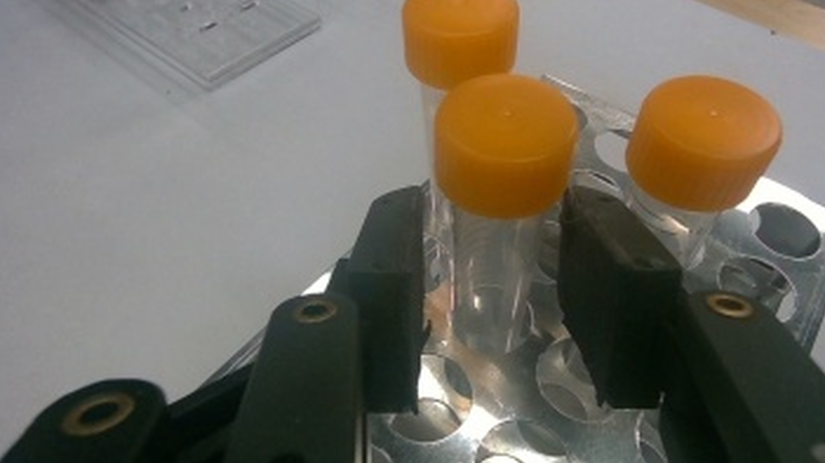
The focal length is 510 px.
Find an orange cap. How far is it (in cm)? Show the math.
Position in the image: (706, 135)
Opposite edges: (638, 122), (767, 165)
Apparent size = sqrt((767 - 638)**2 + (165 - 122)**2) = 136 px
Actual size ~ 1.9 cm
Depth = focal length * actual size / apparent size = 510 * 1.9 / 136 = 7.1 cm
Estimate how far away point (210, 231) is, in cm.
21.5
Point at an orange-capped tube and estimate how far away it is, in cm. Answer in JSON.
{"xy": [506, 121], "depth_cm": 7.3}
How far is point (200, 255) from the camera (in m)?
0.21
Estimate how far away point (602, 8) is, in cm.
33.6
